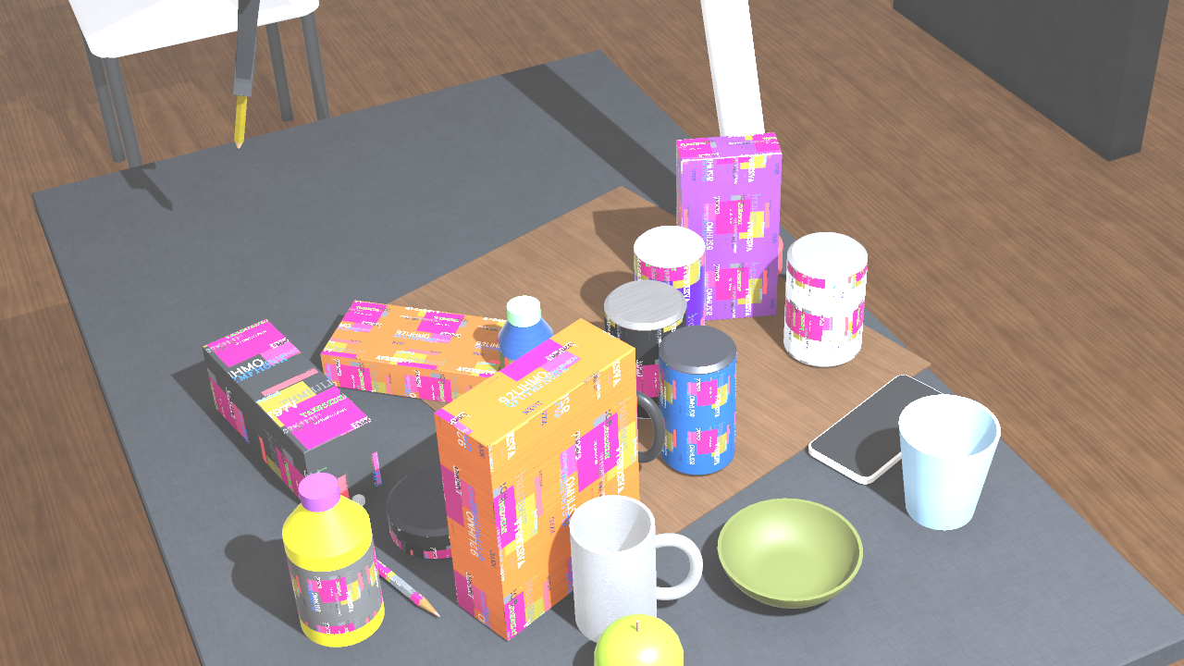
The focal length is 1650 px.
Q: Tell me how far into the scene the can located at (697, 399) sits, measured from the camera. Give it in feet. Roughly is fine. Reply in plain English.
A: The depth of the can located at (697, 399) is 5 feet.
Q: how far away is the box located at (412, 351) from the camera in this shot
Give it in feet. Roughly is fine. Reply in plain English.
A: The box located at (412, 351) is at a depth of 5 feet.
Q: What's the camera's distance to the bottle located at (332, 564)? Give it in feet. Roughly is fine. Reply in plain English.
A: Measured from the camera, the bottle located at (332, 564) is 4 feet away.
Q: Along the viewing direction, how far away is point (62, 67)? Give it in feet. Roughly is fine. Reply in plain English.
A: The camera's distance to point (62, 67) comes out to 13 feet.
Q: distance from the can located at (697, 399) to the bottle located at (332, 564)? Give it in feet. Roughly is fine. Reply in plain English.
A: Measured point to point, the can located at (697, 399) and the bottle located at (332, 564) are 1 foot apart.
